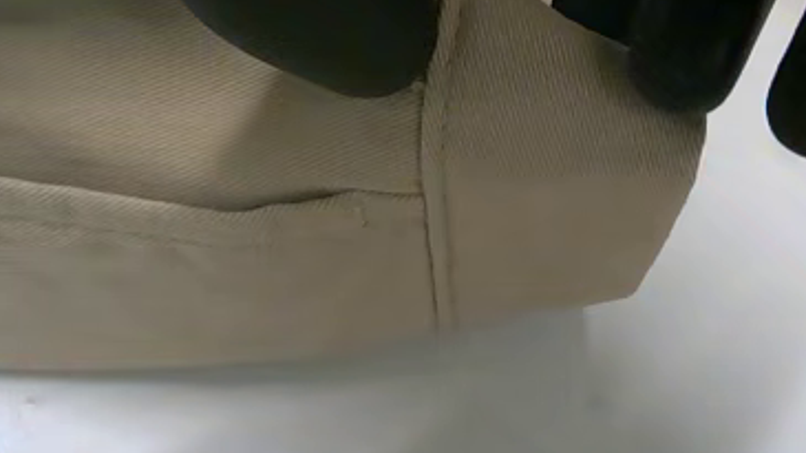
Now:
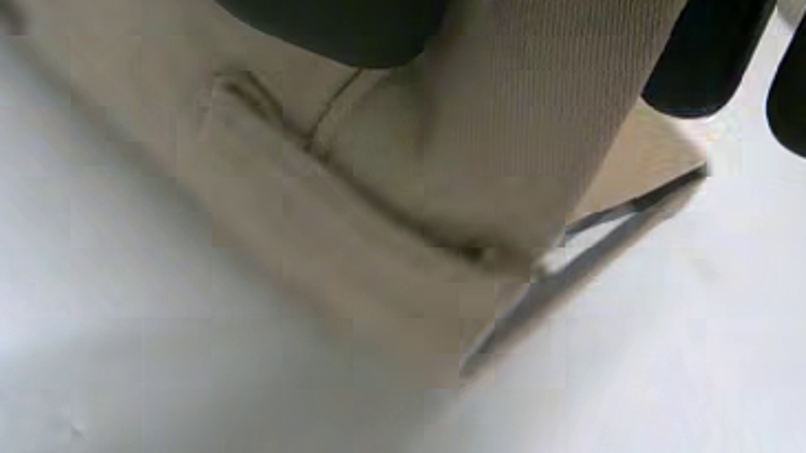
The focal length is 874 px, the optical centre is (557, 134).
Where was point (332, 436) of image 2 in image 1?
[395, 420]
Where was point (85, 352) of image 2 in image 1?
[26, 400]
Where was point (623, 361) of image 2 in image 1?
[728, 256]
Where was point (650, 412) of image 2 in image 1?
[781, 302]
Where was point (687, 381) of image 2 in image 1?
out of view
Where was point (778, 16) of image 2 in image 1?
out of view
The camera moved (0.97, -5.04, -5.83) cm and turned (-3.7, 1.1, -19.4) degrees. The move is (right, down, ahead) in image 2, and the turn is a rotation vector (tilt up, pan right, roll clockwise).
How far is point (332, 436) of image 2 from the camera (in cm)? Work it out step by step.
Match in image 1: (395, 420)
Lens distortion: small
Corrected for the turn = (395, 420) rotated by (3.7, -1.1, 19.4) degrees = (305, 290)
Disparity in y = 290 - 436 = -146 px
Pixels from centre = 290 - 134 = 156 px
Depth = (focal length * move down - pixels from centre * move ahead) / disparity = (874 * (-5.04) - 156 * (-5.83)) / (-146) = (-4404.96 - (-909.48)) / (-146) = -3495.48 / (-146) = 23.9 cm
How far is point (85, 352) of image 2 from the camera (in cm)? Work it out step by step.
Match in image 1: (26, 400)
Lens distortion: small
Corrected for the turn = (26, 400) rotated by (3.7, -1.1, 19.4) degrees = (-40, 150)
Disparity in y = 150 - 352 = -202 px
Pixels from centre = 150 - 134 = 16 px
Depth = (focal length * move down - pixels from centre * move ahead) / disparity = (874 * (-5.04) - 16 * (-5.83)) / (-202) = (-4404.96 - (-93.28)) / (-202) = -4311.68 / (-202) = 21.3 cm
